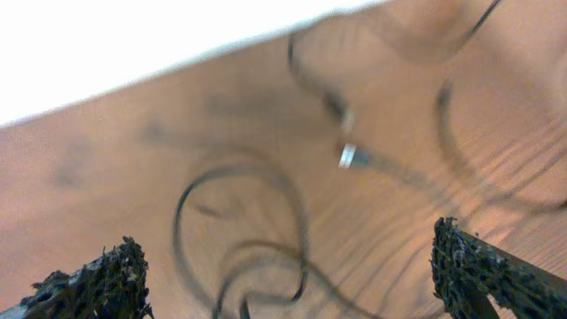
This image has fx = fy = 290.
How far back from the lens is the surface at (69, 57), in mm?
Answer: 273
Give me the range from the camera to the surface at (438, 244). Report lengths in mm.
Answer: 89
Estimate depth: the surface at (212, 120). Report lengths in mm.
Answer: 330
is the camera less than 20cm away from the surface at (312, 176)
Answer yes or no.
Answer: no
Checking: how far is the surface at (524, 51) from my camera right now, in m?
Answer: 0.363
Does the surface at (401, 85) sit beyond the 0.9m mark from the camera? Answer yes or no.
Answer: no
